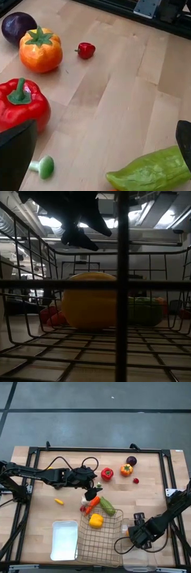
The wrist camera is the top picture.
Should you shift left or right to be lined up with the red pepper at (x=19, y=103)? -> left
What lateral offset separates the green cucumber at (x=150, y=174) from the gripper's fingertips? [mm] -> right: 64 mm
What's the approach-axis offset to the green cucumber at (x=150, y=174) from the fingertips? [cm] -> about 9.1 cm
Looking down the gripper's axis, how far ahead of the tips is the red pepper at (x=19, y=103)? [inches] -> about 4.7 in
